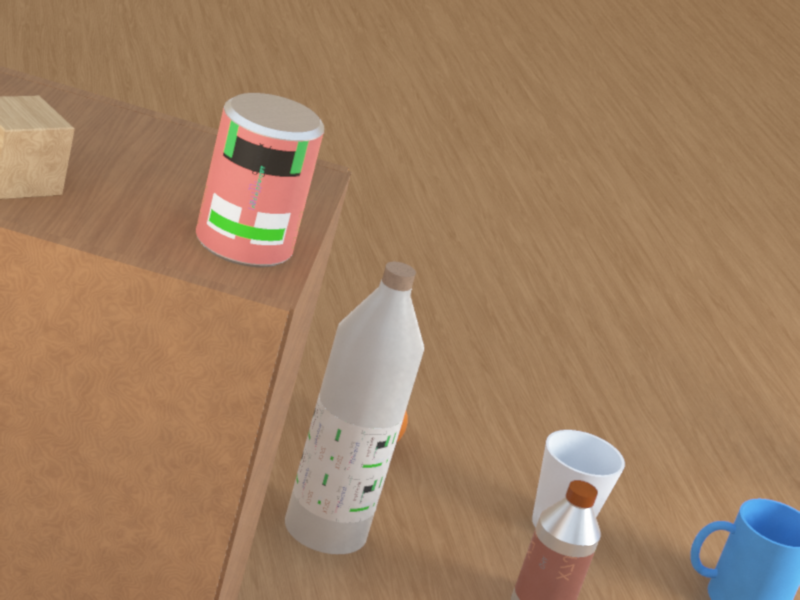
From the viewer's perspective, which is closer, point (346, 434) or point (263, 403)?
point (263, 403)

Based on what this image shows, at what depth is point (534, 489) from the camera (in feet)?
6.672

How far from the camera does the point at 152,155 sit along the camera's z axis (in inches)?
56.55

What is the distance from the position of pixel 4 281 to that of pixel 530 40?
92.27 inches

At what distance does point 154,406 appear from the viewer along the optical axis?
1.309 meters

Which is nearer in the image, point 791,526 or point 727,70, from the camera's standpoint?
point 791,526

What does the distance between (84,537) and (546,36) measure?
236.2 cm

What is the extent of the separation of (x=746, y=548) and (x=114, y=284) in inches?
34.50

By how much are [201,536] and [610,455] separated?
0.720m

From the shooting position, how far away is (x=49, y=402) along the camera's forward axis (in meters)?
1.319

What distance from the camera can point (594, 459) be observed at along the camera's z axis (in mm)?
1977

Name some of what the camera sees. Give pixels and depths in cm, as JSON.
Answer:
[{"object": "cup", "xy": [576, 463], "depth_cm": 198.4}]

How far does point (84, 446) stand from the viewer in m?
1.331

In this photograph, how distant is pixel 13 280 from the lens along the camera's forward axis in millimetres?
1279

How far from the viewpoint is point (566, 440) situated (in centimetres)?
197.1

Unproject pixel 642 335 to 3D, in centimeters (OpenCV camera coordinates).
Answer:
(33.5, 4.9, 246.2)

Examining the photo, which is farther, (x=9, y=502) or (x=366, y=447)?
(x=366, y=447)

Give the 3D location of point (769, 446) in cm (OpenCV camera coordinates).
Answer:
(47.1, 18.7, 227.1)
